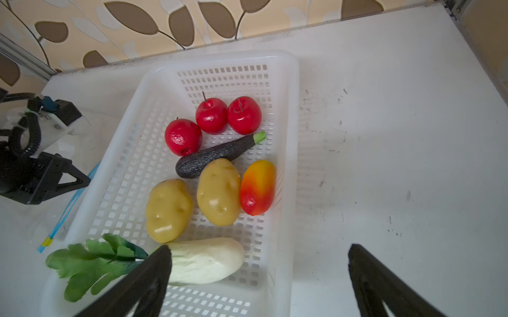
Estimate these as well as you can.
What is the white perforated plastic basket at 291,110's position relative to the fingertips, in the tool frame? right: 4.1 centimetres / up: 3.4 centimetres / forward: 15.9 centimetres
